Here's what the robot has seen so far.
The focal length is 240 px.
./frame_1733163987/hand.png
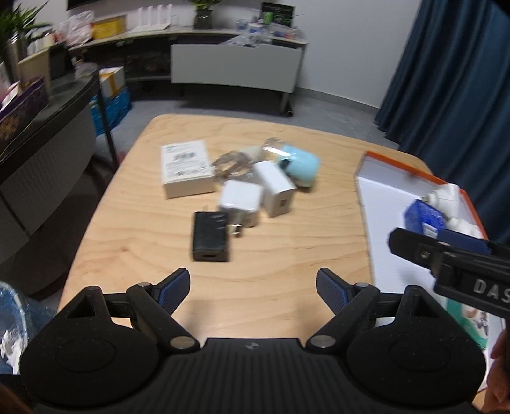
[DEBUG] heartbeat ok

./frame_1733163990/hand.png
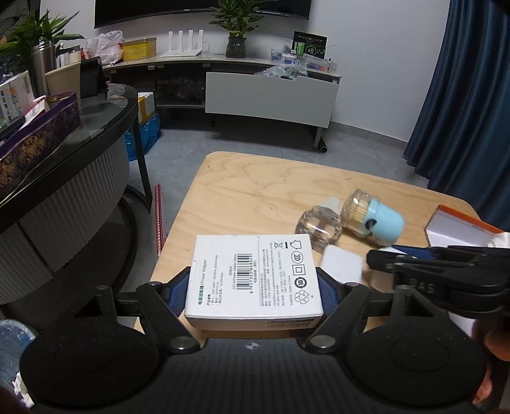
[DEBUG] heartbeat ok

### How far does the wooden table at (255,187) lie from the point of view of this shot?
about 32.1 cm

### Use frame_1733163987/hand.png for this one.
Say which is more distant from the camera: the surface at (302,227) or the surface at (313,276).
the surface at (302,227)

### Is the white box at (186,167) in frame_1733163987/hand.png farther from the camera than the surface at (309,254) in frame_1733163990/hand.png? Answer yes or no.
yes

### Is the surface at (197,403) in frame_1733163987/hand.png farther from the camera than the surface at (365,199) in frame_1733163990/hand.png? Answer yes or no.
no

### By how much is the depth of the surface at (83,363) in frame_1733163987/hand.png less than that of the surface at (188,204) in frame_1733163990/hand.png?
24.1 cm

